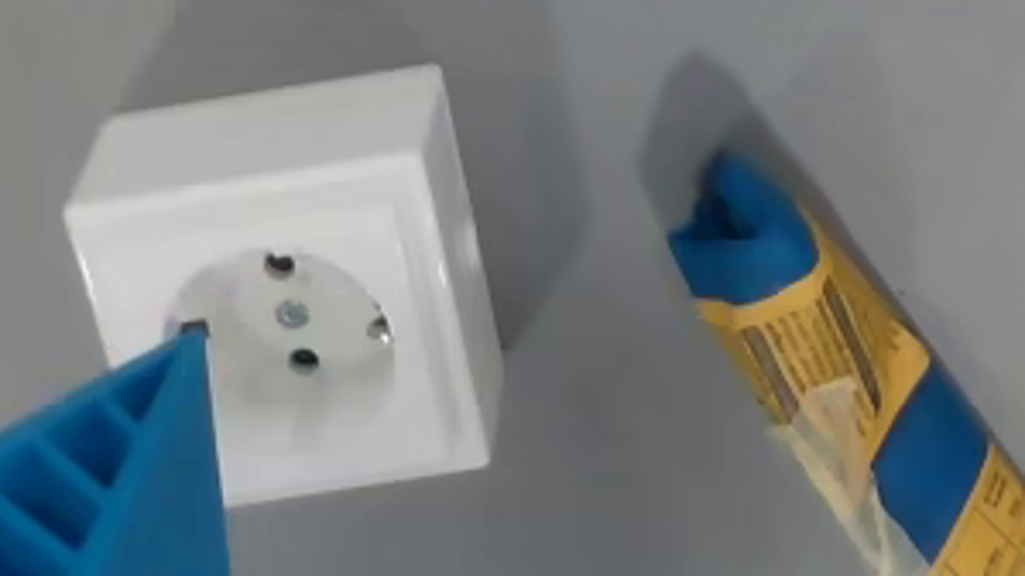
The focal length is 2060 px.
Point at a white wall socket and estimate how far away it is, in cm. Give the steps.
Pixel: (296, 221)
Edge pixels: (252, 95), (315, 492)
Apparent size = √((315 - 252)² + (492 - 95)²) = 402 px
True size ≈ 7.3 cm
Depth = focal length · true size / apparent size = 2060 · 7.3 / 402 = 37.4 cm
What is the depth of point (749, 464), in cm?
41.9
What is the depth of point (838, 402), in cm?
37.8
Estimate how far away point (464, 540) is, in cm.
42.5
